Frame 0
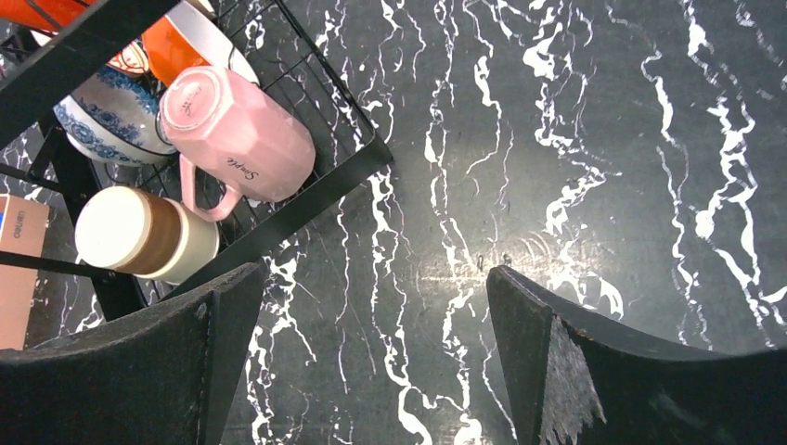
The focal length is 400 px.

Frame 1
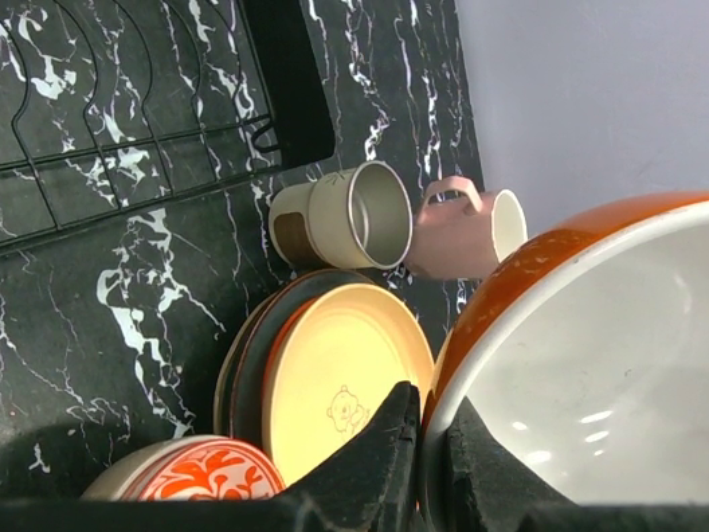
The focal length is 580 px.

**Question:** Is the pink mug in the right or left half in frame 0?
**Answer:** left

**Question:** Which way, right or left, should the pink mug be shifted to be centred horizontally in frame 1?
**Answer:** left

